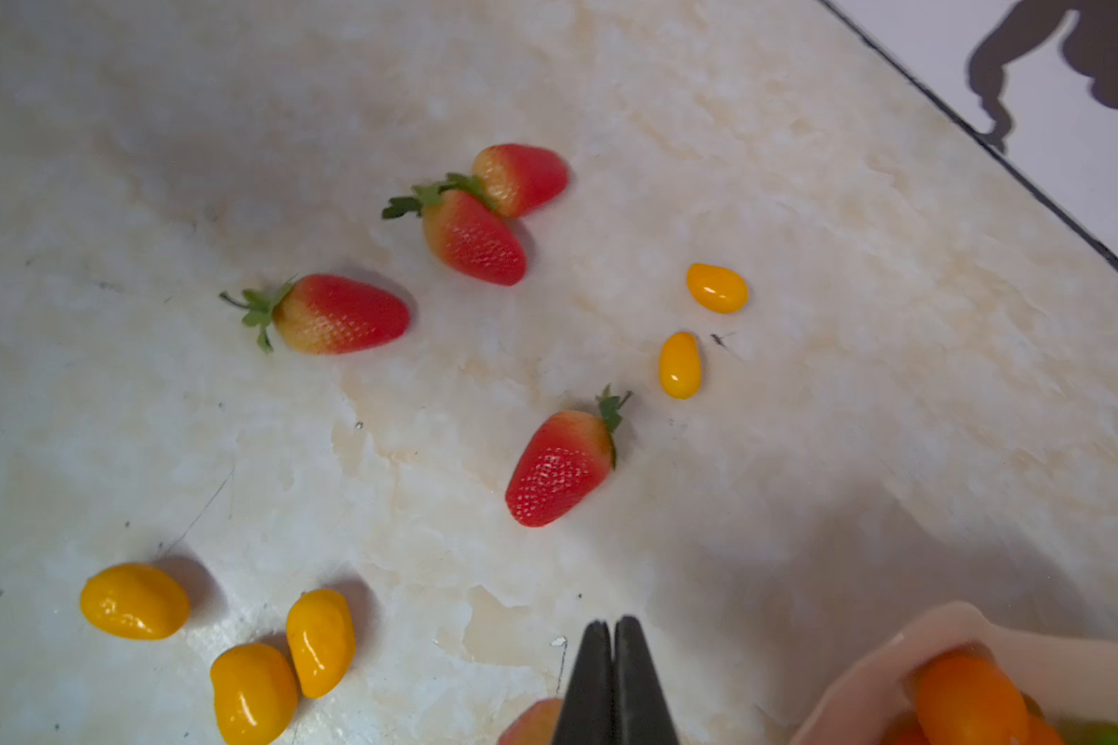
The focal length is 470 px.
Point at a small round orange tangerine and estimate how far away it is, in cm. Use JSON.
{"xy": [971, 705], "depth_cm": 19.9}
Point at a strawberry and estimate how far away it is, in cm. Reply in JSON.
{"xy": [568, 459], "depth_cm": 22.8}
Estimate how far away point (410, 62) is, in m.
0.315
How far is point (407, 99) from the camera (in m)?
0.306
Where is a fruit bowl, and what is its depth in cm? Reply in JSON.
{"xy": [1088, 679], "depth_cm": 21.4}
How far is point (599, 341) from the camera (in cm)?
28.1
